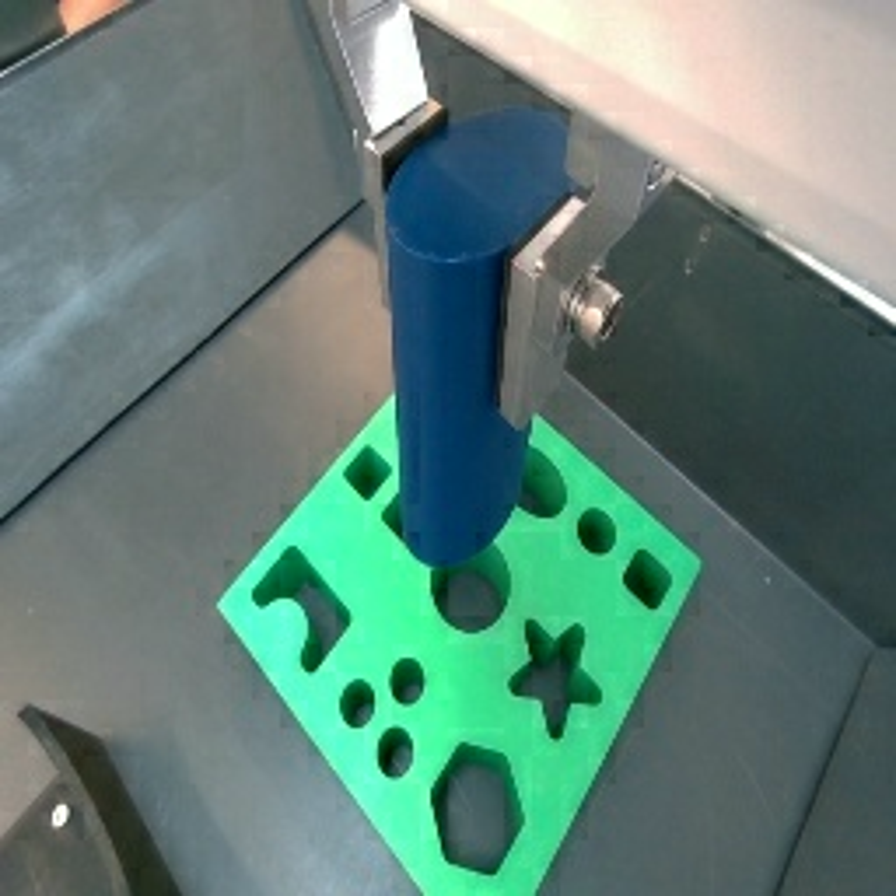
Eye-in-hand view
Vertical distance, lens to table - 0.395 m.
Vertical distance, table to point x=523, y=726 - 0.050 m.
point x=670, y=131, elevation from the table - 0.351 m.
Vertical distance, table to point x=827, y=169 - 0.356 m.
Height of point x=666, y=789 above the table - 0.000 m.
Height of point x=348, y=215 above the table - 0.000 m.
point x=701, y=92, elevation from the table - 0.356 m.
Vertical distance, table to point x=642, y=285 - 0.093 m.
